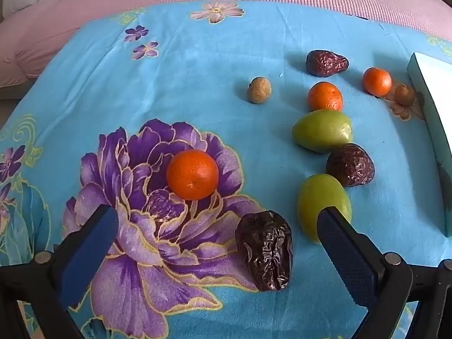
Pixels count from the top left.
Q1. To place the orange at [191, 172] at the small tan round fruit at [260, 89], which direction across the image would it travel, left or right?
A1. Right

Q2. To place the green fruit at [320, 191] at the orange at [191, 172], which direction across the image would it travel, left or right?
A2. Left

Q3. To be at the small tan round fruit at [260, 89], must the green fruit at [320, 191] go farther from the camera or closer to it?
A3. Farther

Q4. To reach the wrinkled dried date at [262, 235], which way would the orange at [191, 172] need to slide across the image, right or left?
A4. Right

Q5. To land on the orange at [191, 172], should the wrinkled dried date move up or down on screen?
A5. Up

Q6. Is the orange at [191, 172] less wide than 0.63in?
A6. No

